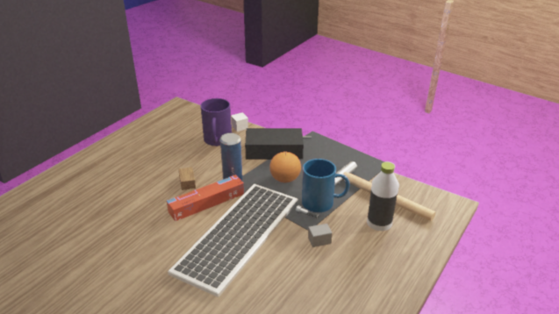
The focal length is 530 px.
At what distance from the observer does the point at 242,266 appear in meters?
1.14

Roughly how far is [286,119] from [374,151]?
55.0cm

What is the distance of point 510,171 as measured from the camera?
2.56 meters

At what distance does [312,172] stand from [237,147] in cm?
20.2

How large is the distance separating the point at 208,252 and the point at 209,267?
5.0cm

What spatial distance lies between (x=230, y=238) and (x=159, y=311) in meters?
0.24

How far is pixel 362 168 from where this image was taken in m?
1.47

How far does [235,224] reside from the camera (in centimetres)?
124.2

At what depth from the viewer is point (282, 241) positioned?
1223mm

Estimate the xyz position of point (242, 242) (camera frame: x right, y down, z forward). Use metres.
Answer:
(-0.084, 0.195, 1.192)

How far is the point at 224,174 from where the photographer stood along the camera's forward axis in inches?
54.56

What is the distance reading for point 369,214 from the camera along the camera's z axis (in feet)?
4.11

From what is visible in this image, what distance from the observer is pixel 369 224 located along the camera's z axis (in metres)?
1.26

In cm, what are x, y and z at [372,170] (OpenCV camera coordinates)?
(25.9, 3.8, 145.8)

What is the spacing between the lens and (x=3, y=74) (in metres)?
2.29

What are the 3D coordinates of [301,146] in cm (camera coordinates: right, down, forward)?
(6.2, -3.0, 147.6)

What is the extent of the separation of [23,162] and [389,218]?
1.95 metres

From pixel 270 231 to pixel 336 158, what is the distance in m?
0.37
